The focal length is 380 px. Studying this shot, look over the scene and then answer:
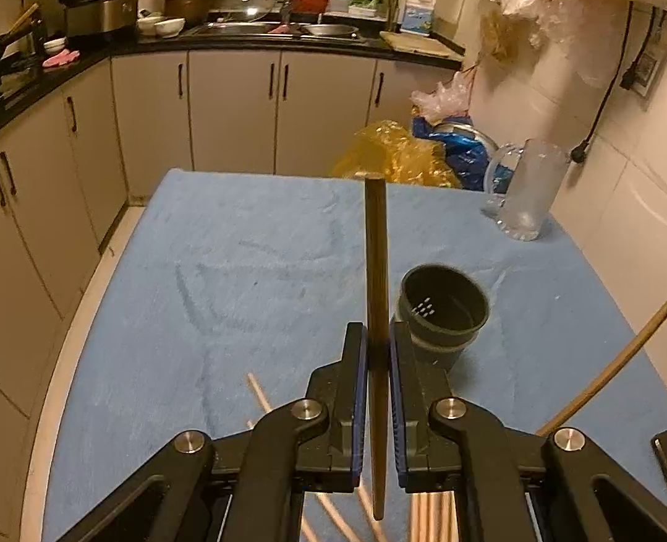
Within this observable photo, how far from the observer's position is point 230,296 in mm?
424

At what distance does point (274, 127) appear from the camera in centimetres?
146.1

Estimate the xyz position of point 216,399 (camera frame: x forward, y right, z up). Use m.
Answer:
(0.332, -0.112, -0.121)

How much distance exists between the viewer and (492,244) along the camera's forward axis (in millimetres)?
551

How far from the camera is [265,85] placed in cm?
133.3

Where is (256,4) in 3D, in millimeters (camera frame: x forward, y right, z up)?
(1543, -429, 1312)

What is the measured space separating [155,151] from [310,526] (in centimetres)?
161.8

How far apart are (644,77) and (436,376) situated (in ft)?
2.461

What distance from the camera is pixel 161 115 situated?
4.504 feet

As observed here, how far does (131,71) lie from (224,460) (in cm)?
162.0

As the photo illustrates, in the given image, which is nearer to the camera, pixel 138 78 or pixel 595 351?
pixel 595 351

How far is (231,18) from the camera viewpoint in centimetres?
153.7

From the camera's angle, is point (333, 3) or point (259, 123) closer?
point (259, 123)

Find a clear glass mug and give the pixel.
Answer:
(530, 189)

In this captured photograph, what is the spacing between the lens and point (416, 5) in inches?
56.58

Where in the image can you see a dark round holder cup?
[443,312]

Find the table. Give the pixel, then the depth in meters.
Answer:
[233, 269], 0.455 meters

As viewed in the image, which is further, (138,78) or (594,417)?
(138,78)

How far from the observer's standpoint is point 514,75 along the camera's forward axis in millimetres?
933

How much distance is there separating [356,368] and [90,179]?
1.520 meters
